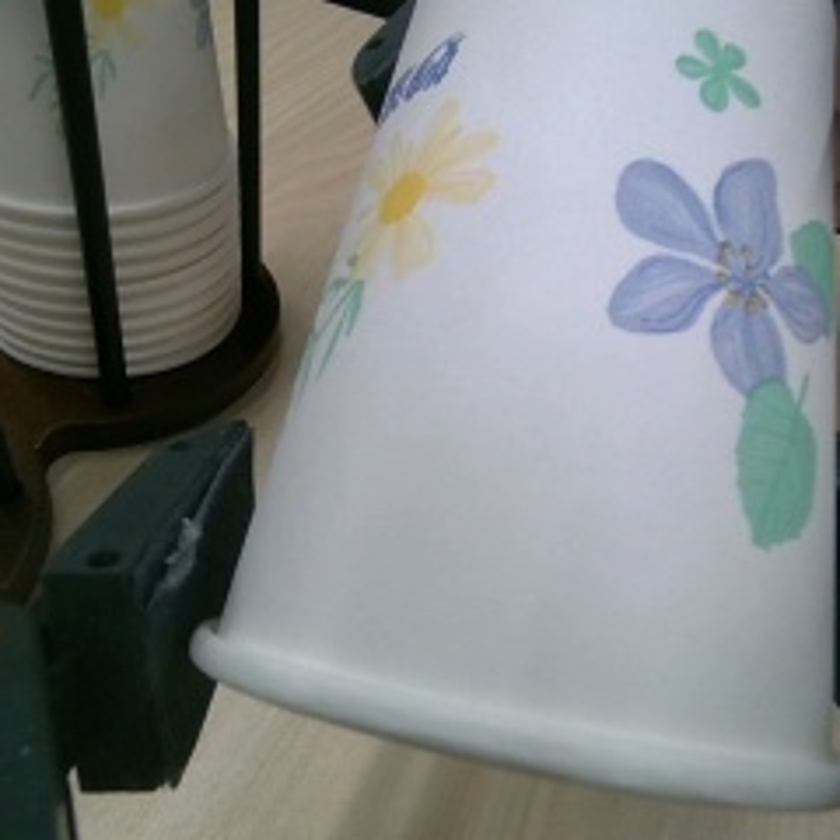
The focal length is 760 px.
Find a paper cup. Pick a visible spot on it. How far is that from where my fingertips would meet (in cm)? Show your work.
Where the fingertips would meet: at (496, 470), depth ≈ 11.4 cm
Paper cup: at (565, 383), depth ≈ 5.3 cm
Forward = object depth - fingertip depth = 5.3 - 11.4 = -6.1 cm
Right of the fingertips ≈ 0.0 cm
Down from the fingertips ≈ -1.0 cm
Total distance = √(forward² + right² + down²) = √((-6.1)² + 0.0² + (-1.0)²) = 6.2 cm
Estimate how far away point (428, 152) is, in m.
0.066
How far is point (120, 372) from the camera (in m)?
0.195
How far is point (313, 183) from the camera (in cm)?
32.9
